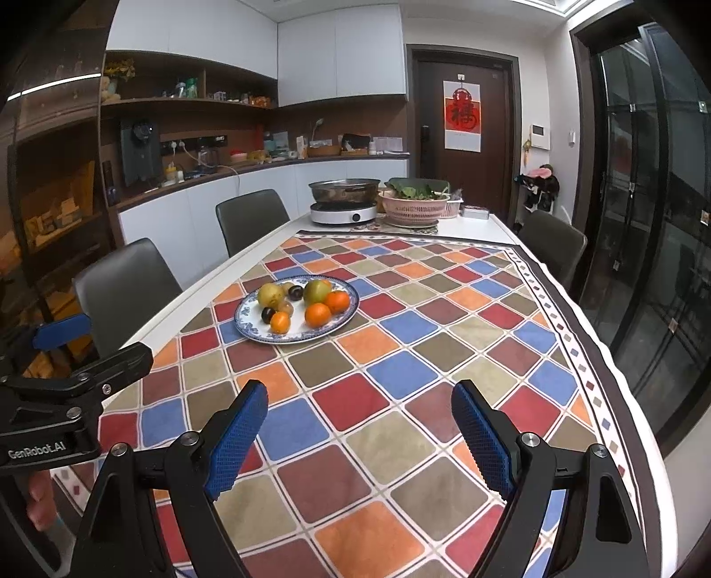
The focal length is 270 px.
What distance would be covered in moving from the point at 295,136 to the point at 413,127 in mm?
1023

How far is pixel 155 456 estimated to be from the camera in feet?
0.198

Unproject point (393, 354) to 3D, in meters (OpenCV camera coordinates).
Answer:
(0.046, 0.065, 0.366)

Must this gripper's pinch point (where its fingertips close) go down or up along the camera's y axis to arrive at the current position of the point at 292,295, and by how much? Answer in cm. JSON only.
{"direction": "up", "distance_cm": 5.6}

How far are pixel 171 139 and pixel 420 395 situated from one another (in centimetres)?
185.0

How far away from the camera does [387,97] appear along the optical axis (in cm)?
162.5

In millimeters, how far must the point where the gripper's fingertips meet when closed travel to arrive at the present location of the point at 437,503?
163

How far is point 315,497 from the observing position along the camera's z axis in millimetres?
200

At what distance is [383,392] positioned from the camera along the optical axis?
1.012 feet

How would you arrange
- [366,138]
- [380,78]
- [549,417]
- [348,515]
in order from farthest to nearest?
[366,138] > [380,78] > [549,417] > [348,515]

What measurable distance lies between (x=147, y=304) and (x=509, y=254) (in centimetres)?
114.4

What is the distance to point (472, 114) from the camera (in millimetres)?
1816

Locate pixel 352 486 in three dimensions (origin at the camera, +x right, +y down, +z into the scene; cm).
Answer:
(-0.7, 16.3, 21.0)

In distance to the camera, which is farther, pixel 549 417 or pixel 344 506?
pixel 549 417

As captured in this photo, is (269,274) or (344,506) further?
(269,274)

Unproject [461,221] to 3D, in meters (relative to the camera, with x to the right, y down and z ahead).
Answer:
(0.397, -0.330, 0.985)

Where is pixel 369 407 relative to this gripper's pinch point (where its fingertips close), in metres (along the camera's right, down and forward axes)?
(0.009, 0.076, 0.162)

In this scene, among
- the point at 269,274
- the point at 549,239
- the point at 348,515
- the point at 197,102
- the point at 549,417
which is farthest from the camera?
the point at 197,102

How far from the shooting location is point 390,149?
1.964 metres

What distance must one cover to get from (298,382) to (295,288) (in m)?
0.209

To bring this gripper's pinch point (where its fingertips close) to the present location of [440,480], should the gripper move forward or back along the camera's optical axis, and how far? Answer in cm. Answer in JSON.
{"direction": "forward", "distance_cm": 7.9}

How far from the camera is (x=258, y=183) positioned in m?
1.504

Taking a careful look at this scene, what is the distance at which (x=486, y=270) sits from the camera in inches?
23.11

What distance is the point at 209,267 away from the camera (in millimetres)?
1225

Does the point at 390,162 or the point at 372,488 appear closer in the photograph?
the point at 372,488

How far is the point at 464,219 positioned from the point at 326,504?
108.7cm

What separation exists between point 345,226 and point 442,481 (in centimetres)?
84.2
